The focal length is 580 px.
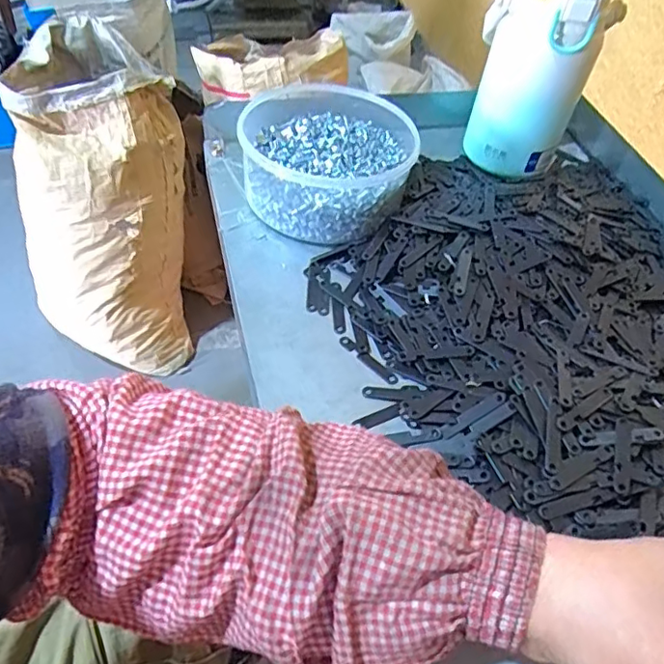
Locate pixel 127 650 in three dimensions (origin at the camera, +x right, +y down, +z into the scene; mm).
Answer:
(-152, 237, 428)

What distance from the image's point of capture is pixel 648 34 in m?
1.42

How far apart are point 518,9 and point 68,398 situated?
1.522 feet

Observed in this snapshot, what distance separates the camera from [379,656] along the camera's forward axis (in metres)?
0.24

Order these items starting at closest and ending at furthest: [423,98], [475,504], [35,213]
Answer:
[475,504], [423,98], [35,213]

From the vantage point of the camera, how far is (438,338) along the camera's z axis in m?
0.41

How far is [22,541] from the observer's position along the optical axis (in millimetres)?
240

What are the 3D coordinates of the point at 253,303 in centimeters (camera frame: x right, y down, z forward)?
(-6.0, -2.2, 43.6)

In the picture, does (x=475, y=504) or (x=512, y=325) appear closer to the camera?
(x=475, y=504)

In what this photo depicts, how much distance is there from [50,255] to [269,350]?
996 mm

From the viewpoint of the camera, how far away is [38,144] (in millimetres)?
1044

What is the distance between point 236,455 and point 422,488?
8.8 cm

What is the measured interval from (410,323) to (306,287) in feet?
0.29

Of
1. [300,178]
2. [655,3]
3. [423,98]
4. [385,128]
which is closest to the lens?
[300,178]

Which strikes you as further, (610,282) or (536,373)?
(610,282)

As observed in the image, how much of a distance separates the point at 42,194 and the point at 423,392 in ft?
3.33

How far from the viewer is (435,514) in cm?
24.7

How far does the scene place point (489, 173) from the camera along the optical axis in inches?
22.60

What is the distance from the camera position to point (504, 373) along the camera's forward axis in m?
0.38

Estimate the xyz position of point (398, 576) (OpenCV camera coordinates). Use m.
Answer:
(0.027, 0.099, 0.232)

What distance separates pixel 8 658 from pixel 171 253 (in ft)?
3.26

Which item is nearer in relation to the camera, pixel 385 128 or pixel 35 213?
pixel 385 128

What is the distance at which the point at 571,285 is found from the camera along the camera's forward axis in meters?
0.45
